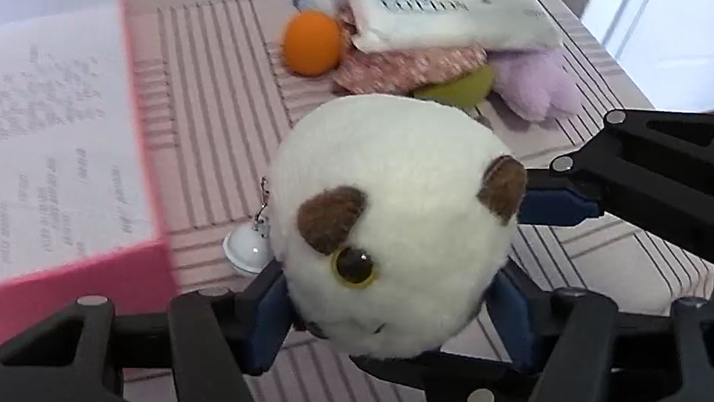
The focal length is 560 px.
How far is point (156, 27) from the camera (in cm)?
37.4
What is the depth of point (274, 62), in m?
0.369
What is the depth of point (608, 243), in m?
0.317
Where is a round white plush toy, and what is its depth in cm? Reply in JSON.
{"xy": [394, 199], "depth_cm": 12.3}
